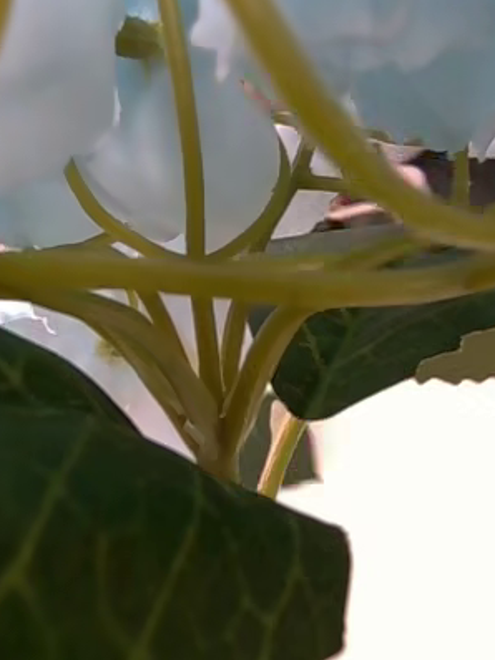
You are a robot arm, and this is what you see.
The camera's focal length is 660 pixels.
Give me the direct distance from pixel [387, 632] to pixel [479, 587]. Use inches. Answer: 2.4
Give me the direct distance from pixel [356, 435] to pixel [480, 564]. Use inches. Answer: 6.4
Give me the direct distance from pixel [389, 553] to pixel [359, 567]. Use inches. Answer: 0.9
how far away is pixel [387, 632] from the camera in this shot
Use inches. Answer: 15.3
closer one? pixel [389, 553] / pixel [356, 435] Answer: pixel [389, 553]
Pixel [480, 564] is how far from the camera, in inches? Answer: 15.8
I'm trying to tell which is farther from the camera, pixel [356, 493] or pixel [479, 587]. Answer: pixel [356, 493]
